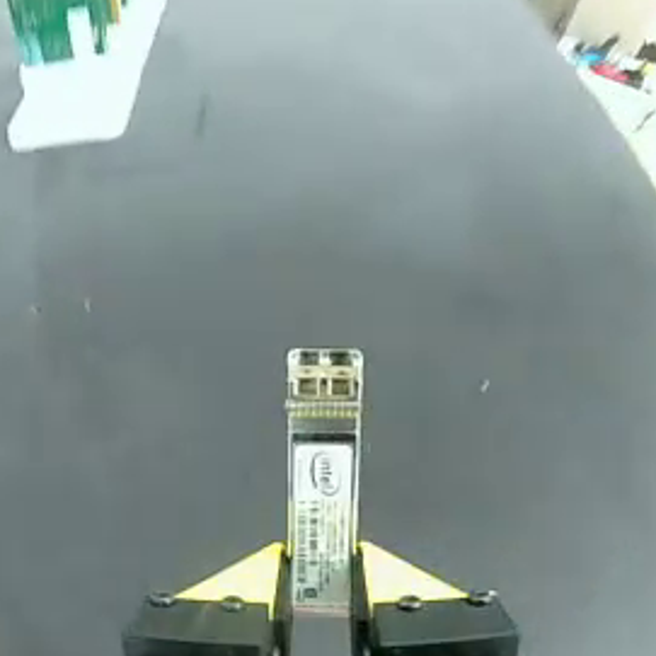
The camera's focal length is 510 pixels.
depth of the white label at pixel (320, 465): 11 cm
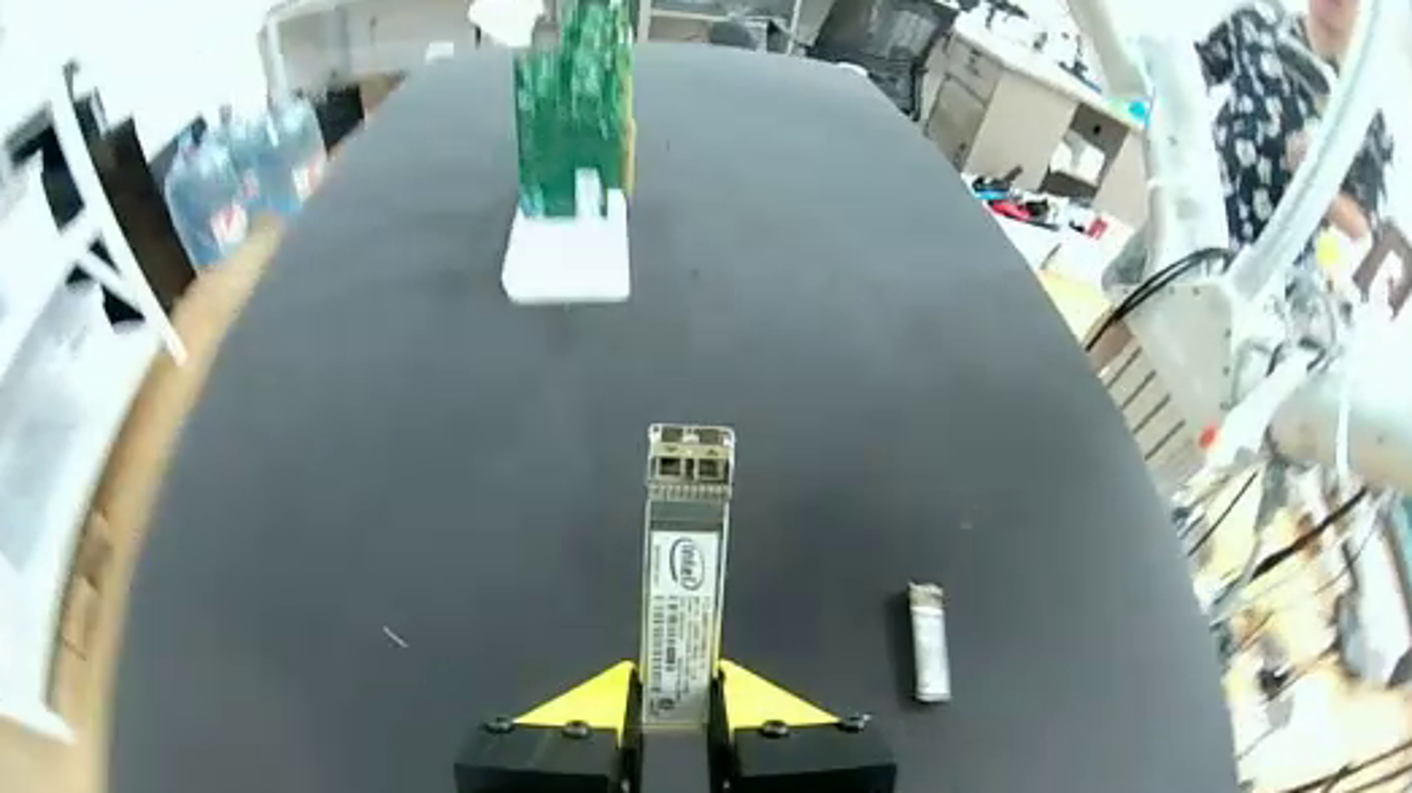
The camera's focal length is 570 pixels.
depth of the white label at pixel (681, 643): 10 cm
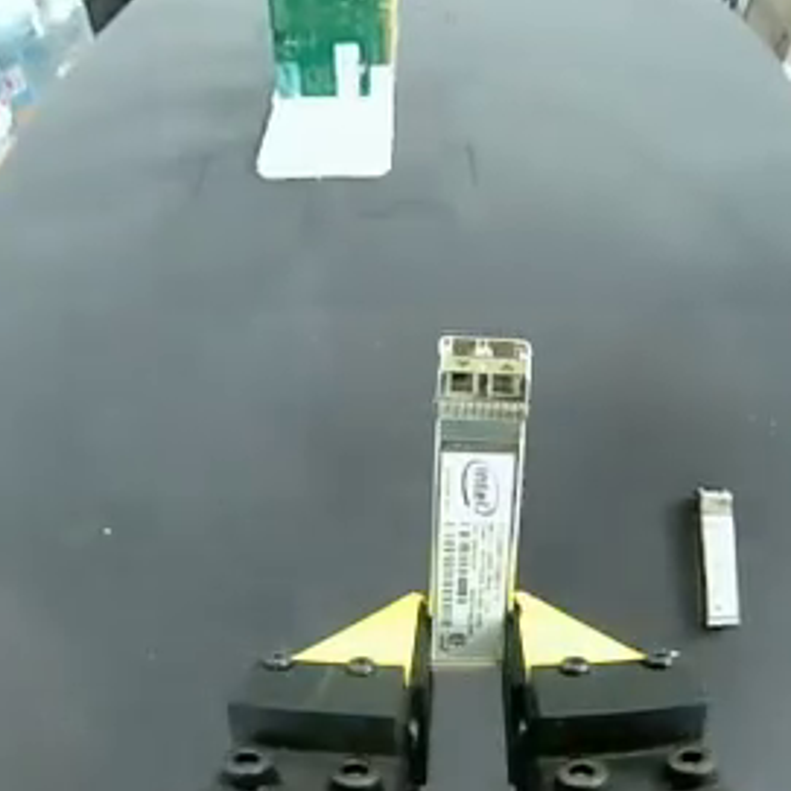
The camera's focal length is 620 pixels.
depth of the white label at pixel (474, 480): 10 cm
